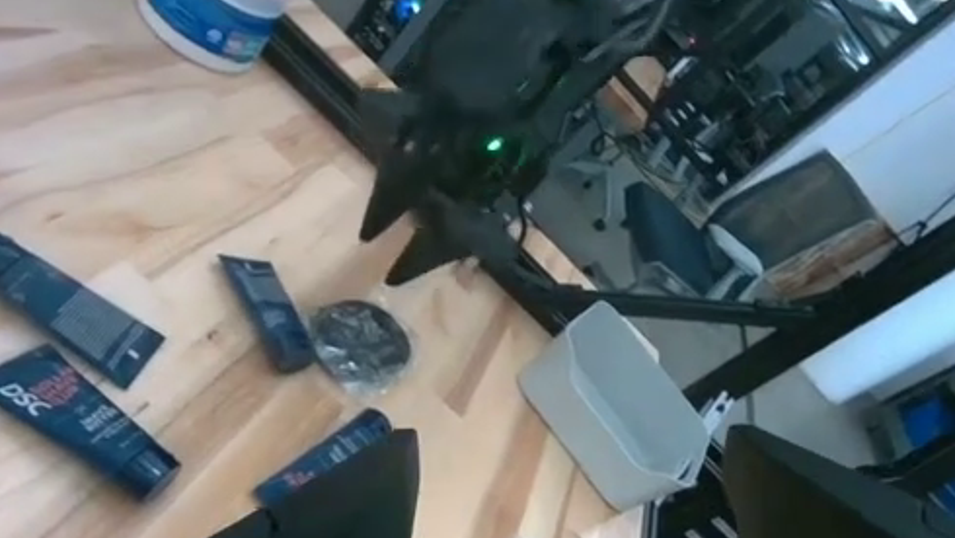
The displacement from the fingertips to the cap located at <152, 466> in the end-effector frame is 0.21 metres left, 0.12 metres down and 0.19 metres forward.
